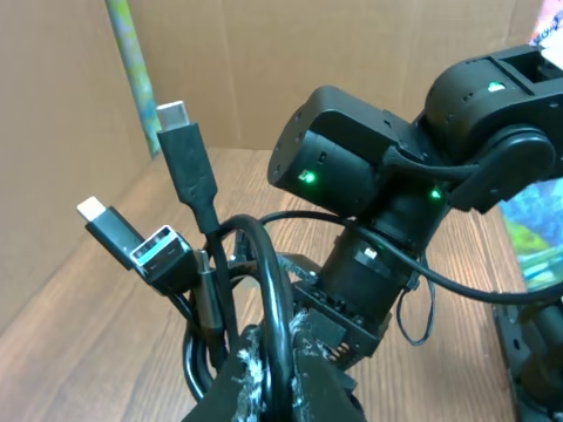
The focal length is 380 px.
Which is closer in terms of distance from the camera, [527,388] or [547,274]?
[527,388]

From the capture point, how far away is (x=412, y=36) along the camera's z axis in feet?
2.41

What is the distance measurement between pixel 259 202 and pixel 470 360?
48.2 cm

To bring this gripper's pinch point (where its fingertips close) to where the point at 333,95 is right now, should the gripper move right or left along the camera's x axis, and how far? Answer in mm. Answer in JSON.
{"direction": "right", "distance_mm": 32}

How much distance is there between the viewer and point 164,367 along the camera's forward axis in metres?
0.53

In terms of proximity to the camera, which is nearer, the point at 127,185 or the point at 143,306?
the point at 143,306

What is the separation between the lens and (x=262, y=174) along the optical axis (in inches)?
35.28

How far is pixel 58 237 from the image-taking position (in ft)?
2.30

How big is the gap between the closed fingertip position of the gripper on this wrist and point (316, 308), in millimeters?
149

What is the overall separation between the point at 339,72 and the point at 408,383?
61.2 centimetres

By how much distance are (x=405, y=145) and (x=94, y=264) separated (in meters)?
0.65

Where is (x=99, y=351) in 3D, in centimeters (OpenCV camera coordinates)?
(-27.0, 20.7, 56.3)

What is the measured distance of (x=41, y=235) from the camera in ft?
2.17

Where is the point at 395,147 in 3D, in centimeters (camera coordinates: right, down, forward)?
(6.8, -3.8, 22.6)

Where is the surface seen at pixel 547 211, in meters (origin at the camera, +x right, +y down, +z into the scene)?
(0.661, 0.001, 0.933)

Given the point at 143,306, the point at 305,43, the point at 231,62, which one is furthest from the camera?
the point at 231,62

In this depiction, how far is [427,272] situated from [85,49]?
753 millimetres

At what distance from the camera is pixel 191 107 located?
3.099 ft

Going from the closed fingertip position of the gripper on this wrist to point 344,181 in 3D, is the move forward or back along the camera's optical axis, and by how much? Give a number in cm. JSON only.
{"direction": "forward", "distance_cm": 13.9}

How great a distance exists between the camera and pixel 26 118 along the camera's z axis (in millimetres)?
616

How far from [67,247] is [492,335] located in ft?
2.42

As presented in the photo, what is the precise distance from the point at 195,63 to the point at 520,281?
2.556 ft

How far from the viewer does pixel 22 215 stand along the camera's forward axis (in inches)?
24.55

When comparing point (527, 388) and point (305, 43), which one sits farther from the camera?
point (305, 43)

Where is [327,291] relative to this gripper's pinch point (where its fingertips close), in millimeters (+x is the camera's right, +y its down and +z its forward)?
(32, 21, 165)

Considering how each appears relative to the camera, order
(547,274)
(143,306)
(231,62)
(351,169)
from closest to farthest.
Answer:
1. (351,169)
2. (143,306)
3. (231,62)
4. (547,274)

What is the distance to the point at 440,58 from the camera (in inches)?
29.51
